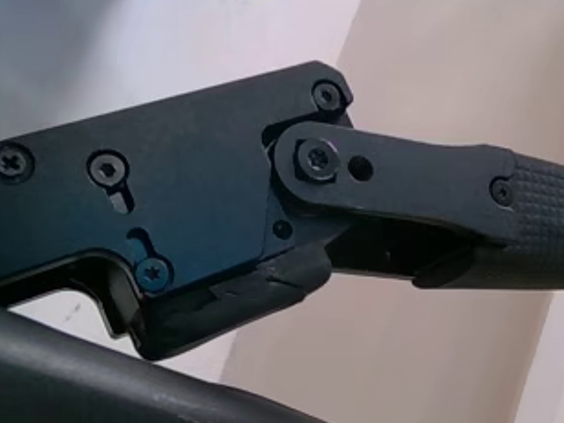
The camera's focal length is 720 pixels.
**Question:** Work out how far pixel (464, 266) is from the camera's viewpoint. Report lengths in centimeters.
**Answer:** approximately 9.2cm

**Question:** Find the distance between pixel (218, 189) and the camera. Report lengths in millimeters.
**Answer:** approximately 80mm

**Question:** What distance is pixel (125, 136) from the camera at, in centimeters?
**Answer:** approximately 7.8cm

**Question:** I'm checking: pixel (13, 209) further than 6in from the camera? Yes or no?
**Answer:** no

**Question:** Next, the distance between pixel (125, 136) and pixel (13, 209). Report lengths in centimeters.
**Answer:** approximately 1.3cm

